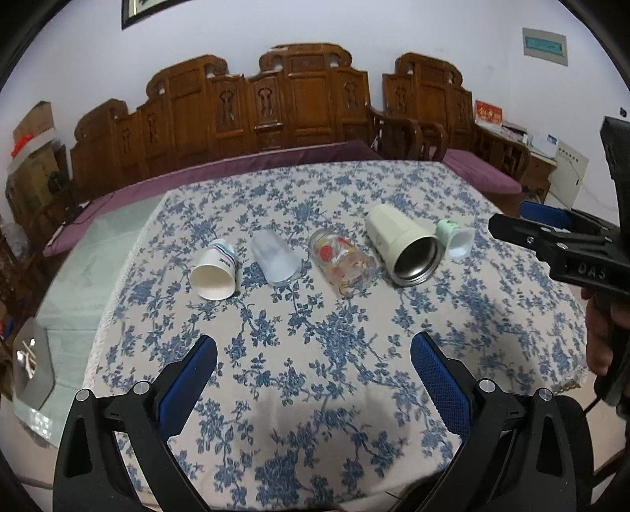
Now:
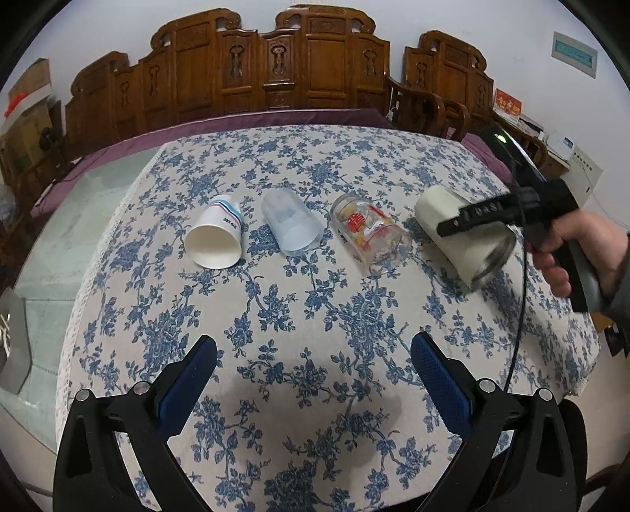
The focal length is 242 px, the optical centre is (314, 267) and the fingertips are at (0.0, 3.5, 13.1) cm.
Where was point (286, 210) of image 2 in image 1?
[270, 249]
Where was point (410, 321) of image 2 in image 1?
[379, 332]
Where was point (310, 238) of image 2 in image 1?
[291, 270]
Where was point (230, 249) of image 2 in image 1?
[227, 283]
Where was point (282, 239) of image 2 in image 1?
[267, 273]
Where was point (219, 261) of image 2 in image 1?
[219, 294]
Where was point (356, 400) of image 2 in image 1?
[330, 398]
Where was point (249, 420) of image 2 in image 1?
[243, 416]
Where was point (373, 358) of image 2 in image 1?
[346, 364]
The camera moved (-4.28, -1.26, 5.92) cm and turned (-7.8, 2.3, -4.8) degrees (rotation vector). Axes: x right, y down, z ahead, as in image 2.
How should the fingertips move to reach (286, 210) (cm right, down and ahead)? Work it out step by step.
Same point in image 1: (270, 249)
Lens distortion: small
Corrected for the turn = (270, 249) rotated by (7.8, -2.3, 4.8) degrees = (262, 211)
Parallax in x = 262 - 286 = -24 px
Pixels from centre = 262 - 314 = -52 px
Depth = (focal length * move right - pixels from centre * move ahead) / parallax = (242 * (-4.28) - (-52) * 5.92) / (-24) = (-1035.76 - (-307.84)) / (-24) = -727.92 / (-24) = 30.3 cm
Right of the camera ~ -3.6 cm
Down from the camera ~ -7.4 cm
Offset = (right, down, depth) - fingertips = (-3.6, -7.4, 30.3) - (0.0, 3.5, 13.1) = (-3.6, -10.9, 17.2) cm
Is that point where the fingertips would close? no
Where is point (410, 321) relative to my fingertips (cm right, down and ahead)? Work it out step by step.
Same point in image 1: (379, 332)
Lens distortion: too large to triangulate
Depth ~ 26.0 cm
Right of the camera ~ 11.1 cm
Down from the camera ~ 6.2 cm
Offset = (right, down, depth) - fingertips = (11.1, 6.2, 26.0) - (0.0, 3.5, 13.1) = (11.1, 2.7, 12.9) cm
Is that point where the fingertips would close? no
